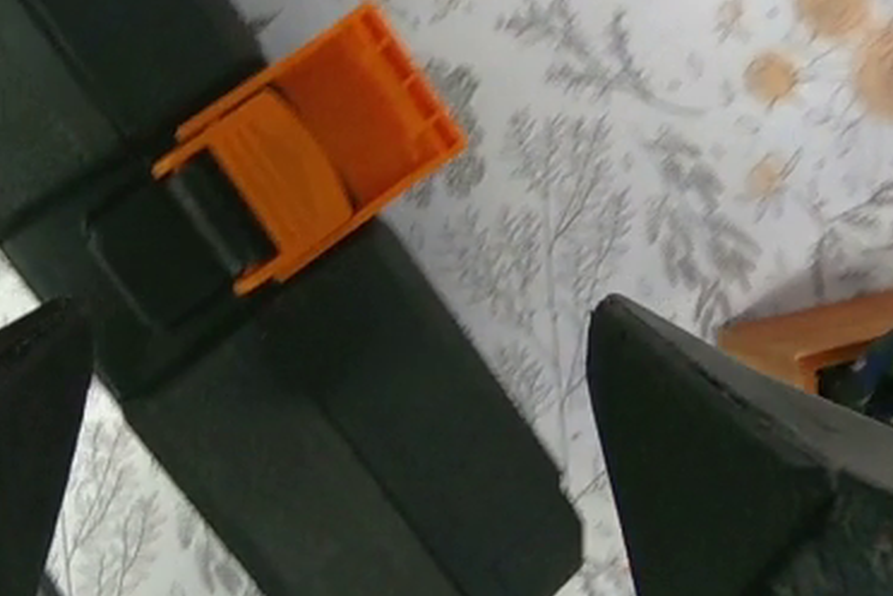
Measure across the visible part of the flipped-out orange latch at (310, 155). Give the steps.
Physical size ~ 3.5 cm
Edges: (255, 76), (358, 224)
Apparent size = sqrt((358 - 255)**2 + (224 - 76)**2) = 180 px
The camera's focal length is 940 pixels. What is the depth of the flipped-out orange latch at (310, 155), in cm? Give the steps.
Distance from the camera = focal length * physical size / apparent size = 940 * 3.5 / 180 = 18.3 cm
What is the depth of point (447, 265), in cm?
34.0
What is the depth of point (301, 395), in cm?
18.6
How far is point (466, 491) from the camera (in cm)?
19.9
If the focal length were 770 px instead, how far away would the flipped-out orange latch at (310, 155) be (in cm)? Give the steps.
Distance from the camera = focal length * physical size / apparent size = 770 * 3.5 / 180 = 15.0 cm
